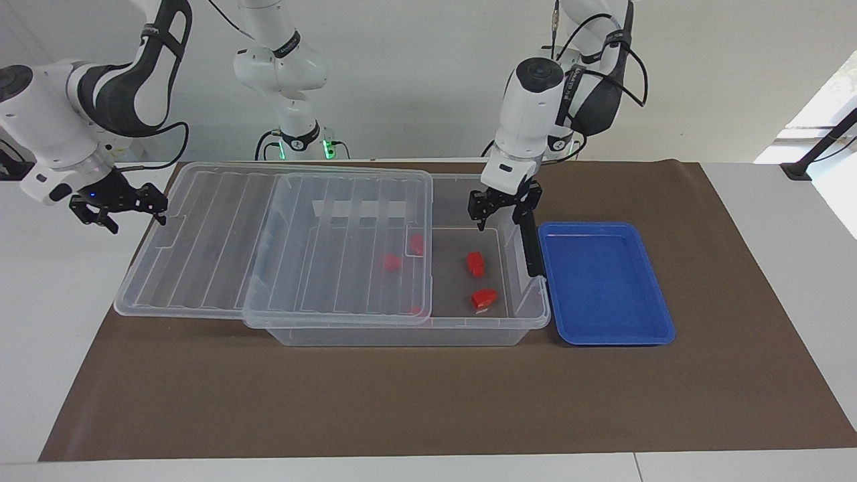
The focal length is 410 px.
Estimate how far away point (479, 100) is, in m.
1.819
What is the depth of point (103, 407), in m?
0.822
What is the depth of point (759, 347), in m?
0.927
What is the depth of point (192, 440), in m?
0.794
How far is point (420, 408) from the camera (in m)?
0.835
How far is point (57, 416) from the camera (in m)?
0.811
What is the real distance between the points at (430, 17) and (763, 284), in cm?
133.5
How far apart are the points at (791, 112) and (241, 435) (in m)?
2.582
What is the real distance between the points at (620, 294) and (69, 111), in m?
1.120
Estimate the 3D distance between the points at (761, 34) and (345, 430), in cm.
205.5
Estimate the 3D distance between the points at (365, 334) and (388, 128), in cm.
124.0
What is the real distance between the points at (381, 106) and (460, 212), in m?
0.908
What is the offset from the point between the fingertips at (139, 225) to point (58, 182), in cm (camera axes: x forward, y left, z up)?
-19.8, -1.0, 6.1
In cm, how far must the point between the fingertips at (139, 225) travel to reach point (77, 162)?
22.1
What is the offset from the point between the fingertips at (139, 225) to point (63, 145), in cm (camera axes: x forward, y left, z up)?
-22.3, -4.0, 11.3
